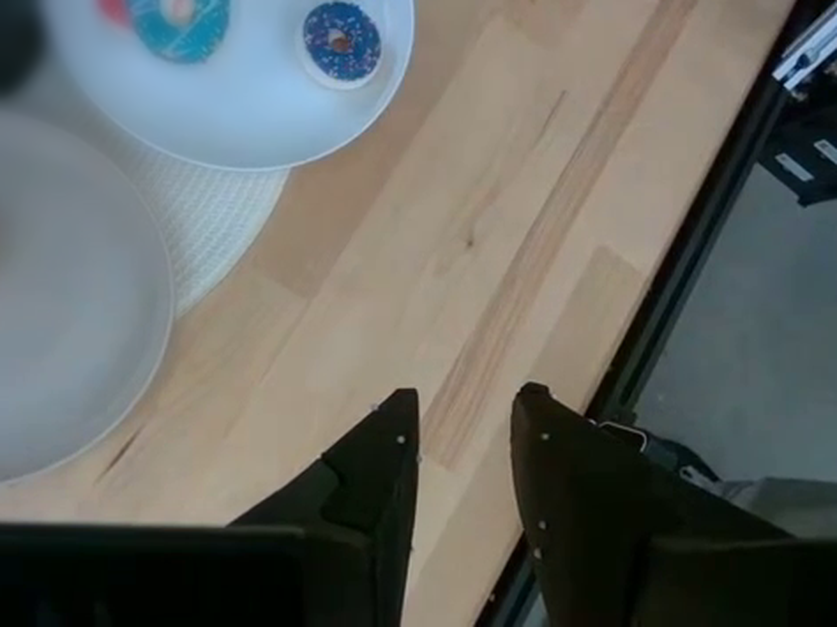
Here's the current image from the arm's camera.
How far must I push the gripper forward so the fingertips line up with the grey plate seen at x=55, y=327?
roughly 18.3 cm
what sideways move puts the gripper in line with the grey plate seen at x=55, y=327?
19.1 cm to the left
